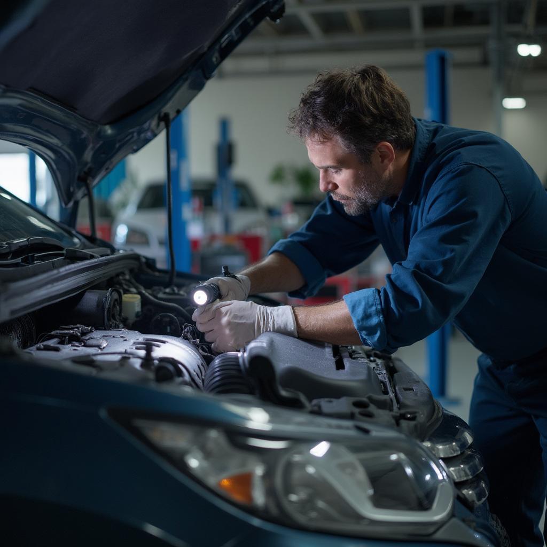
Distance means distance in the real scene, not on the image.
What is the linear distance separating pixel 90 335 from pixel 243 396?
60cm

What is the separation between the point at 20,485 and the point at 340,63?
13.9 meters

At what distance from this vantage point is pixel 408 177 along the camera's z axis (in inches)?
68.9

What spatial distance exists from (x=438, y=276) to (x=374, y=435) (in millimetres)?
520

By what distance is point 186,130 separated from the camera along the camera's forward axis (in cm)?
560

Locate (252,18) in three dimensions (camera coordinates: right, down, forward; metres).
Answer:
(-0.07, -0.85, 2.03)

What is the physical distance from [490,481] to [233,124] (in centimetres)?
1411

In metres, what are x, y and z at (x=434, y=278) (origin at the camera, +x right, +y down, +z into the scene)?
(0.38, 0.01, 1.43)

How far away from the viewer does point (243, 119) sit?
15086mm

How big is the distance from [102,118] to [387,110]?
99 cm

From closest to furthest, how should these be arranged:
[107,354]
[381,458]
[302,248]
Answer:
[381,458] → [107,354] → [302,248]

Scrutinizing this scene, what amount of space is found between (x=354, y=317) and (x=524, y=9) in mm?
9584

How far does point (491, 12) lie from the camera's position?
33.1ft

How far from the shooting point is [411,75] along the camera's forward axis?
45.5 feet

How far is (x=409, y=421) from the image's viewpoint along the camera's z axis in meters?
1.25

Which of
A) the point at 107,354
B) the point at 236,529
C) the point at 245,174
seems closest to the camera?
the point at 236,529

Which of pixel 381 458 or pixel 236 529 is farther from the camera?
pixel 381 458

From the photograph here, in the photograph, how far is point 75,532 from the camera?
0.92 metres

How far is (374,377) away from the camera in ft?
4.84

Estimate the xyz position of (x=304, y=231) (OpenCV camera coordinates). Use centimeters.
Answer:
(11, -15, 221)

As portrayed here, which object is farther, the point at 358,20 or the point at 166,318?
the point at 358,20

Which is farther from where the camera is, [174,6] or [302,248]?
[302,248]

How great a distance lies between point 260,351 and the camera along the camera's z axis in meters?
1.32
